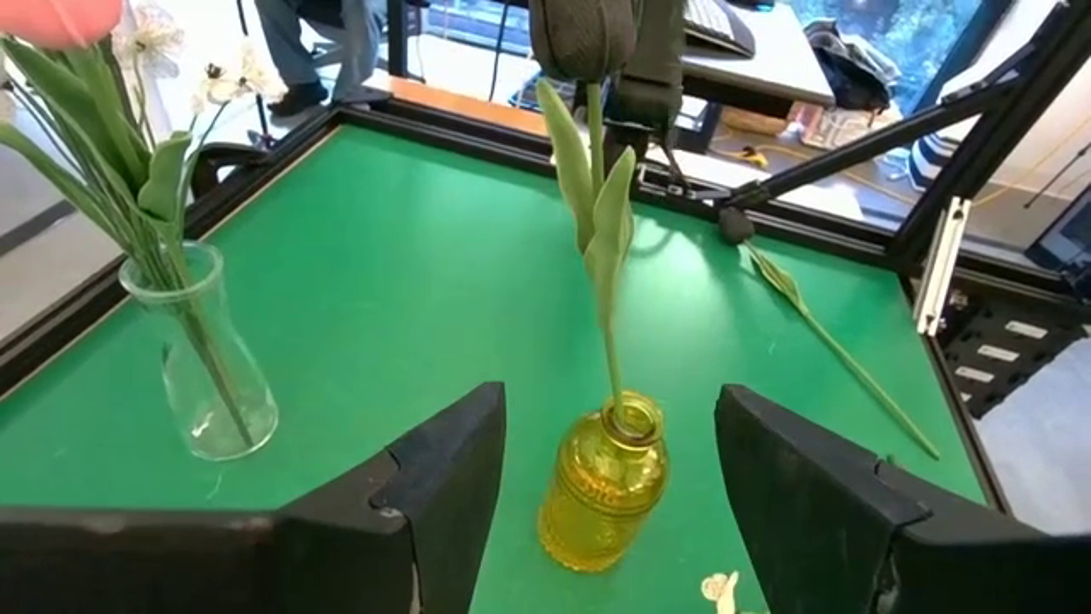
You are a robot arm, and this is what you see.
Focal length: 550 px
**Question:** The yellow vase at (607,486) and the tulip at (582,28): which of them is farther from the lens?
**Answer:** The yellow vase

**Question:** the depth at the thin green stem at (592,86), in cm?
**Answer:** 18.5cm

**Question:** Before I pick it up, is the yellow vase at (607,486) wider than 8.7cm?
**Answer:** No

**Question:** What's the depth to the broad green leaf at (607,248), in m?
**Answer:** 0.218m

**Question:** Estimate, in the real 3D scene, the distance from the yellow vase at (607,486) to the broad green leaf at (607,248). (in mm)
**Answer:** 134mm

